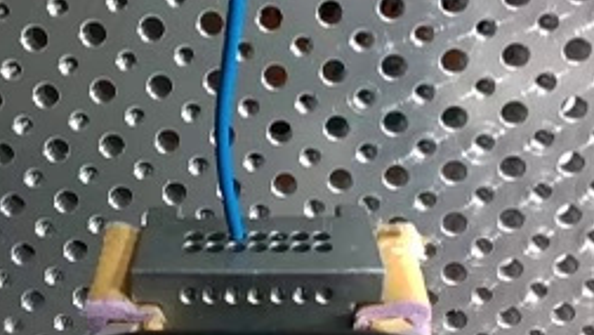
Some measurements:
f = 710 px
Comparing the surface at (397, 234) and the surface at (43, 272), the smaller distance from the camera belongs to the surface at (397, 234).
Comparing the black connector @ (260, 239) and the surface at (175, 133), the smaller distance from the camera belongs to the black connector @ (260, 239).
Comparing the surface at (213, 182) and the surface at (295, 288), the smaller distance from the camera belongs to the surface at (295, 288).
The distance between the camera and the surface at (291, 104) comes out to twenty-four centimetres.
